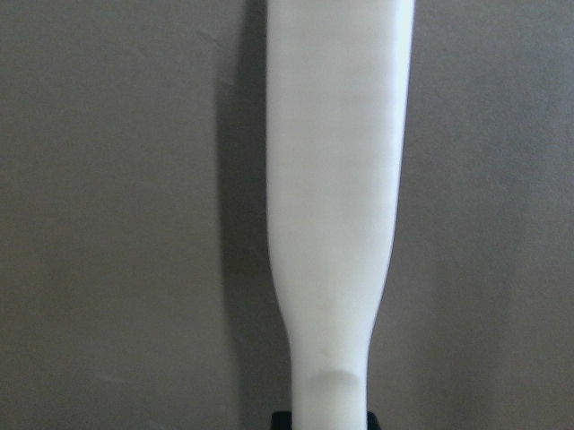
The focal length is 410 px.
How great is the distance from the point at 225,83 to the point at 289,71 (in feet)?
0.140

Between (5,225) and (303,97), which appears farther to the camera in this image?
(5,225)

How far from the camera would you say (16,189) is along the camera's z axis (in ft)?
0.588

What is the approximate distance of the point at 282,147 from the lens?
0.482 ft

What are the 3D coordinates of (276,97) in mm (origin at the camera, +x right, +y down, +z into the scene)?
(-4, -42, 149)

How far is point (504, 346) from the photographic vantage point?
195 millimetres

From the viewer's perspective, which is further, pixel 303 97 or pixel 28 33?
pixel 28 33

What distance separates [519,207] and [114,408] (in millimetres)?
207

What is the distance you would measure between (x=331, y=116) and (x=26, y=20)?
13.6cm

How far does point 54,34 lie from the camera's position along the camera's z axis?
17.3 centimetres

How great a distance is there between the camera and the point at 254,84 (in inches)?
7.02

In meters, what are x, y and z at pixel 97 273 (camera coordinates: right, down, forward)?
(-0.085, 0.027, 0.184)

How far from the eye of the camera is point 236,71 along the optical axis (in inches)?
6.98

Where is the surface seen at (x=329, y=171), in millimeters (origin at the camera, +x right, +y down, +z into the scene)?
(14, -14, 142)

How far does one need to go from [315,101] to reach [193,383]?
137mm

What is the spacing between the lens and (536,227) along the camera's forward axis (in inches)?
7.47

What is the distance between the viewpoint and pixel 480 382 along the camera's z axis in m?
0.196

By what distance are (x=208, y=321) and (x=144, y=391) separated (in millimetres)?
45

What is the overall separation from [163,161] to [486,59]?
148mm

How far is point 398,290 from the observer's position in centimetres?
19.0

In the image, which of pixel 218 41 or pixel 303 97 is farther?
pixel 218 41
